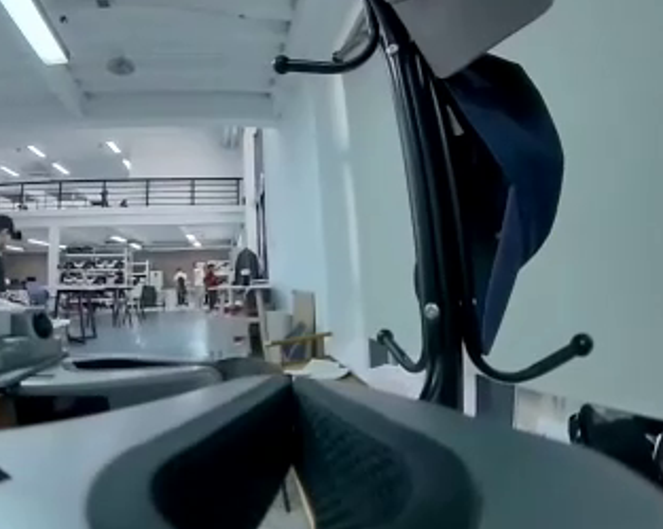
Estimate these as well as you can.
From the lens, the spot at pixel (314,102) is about 76 inches away.
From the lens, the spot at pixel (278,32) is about 79 inches away.
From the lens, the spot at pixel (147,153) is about 114 inches away.
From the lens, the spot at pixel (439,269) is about 10 inches away.
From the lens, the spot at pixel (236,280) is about 126 inches away.
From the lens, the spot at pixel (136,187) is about 115 inches away.
